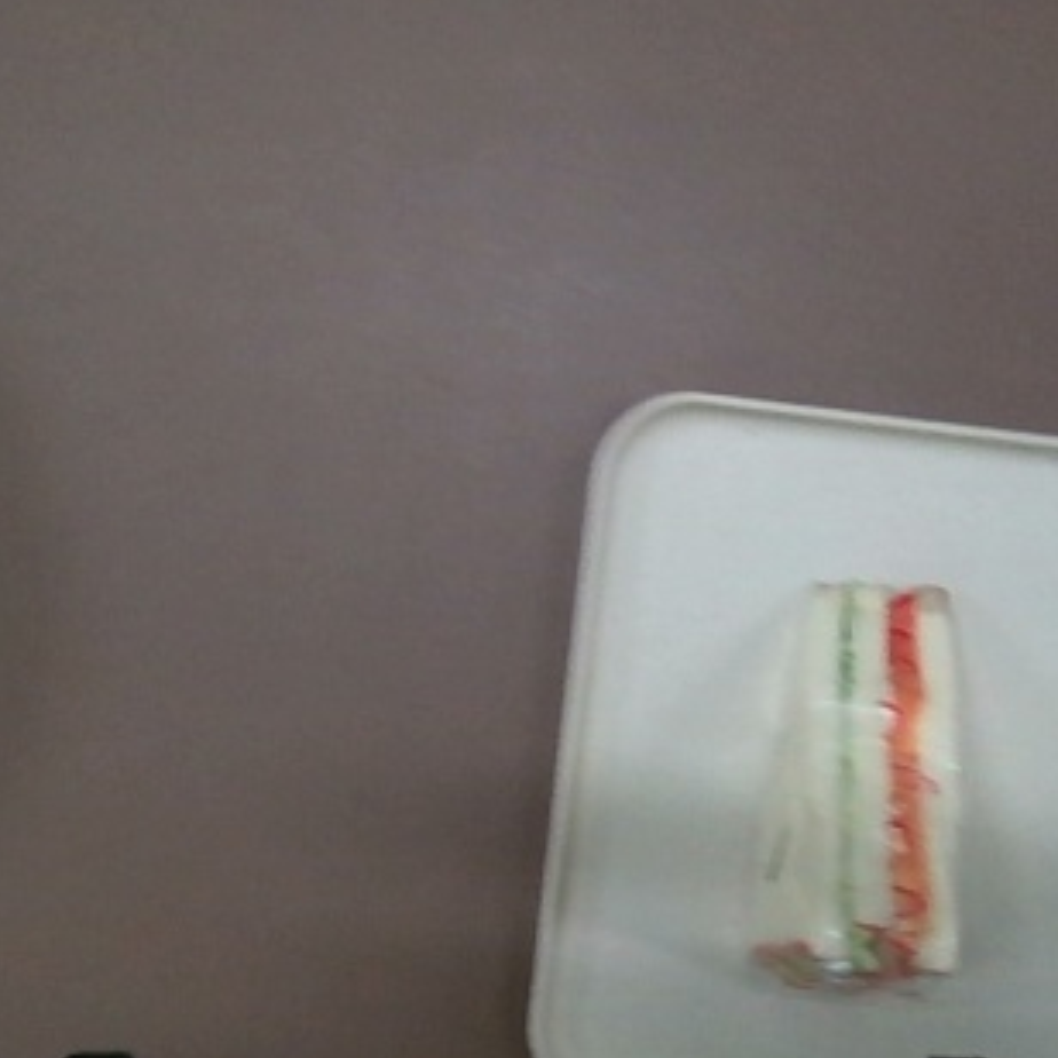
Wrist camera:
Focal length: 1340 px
**Where would the sandwich at (863, 781) land, top or bottom, once the image is given a quarter-turn counterclockwise?**
top

**Drag the sandwich at (863, 781) horizontally toward the nearest side edge of the frame. Which of its sides is at the front, left or right?**
right

